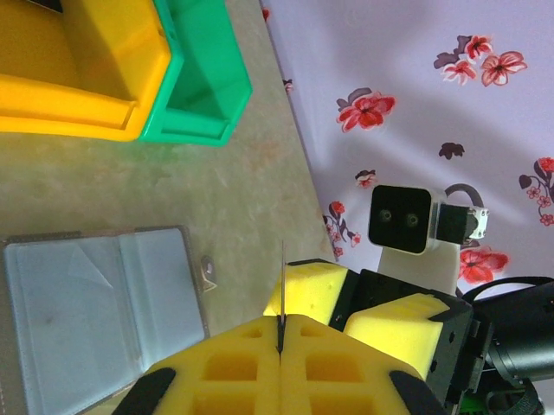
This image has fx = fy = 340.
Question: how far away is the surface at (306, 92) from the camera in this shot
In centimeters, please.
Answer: Roughly 74.0 cm.

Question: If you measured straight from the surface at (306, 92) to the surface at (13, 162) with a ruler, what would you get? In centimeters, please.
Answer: Roughly 62.7 cm.

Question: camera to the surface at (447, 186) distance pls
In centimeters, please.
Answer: Roughly 64.1 cm.

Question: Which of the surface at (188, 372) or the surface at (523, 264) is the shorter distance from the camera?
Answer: The surface at (188, 372).

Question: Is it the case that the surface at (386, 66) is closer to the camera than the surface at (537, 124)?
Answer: No.

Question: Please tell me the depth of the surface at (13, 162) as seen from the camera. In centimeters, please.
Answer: Roughly 19.6 cm.

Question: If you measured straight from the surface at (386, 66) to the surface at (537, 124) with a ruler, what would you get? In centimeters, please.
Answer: Roughly 28.5 cm.

